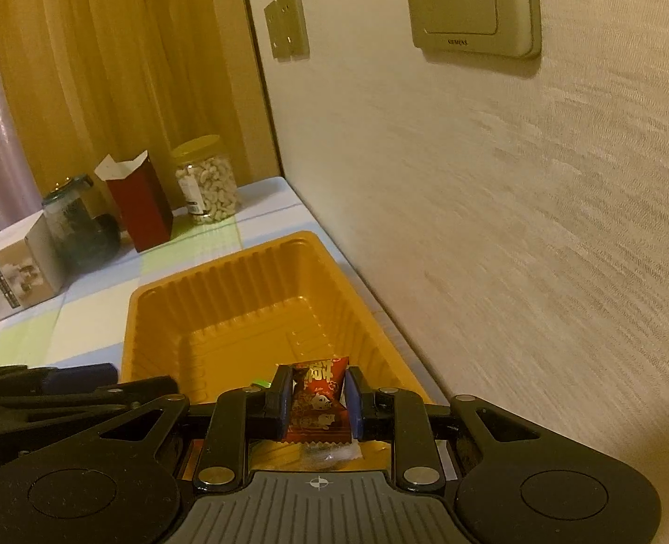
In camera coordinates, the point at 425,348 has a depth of 29.3cm.
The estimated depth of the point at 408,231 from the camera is 26.3cm.
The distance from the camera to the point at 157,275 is 48.0cm.
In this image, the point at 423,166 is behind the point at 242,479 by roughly 16.0cm.
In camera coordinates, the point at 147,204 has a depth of 50.7cm.
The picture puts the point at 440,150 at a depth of 18.9cm.
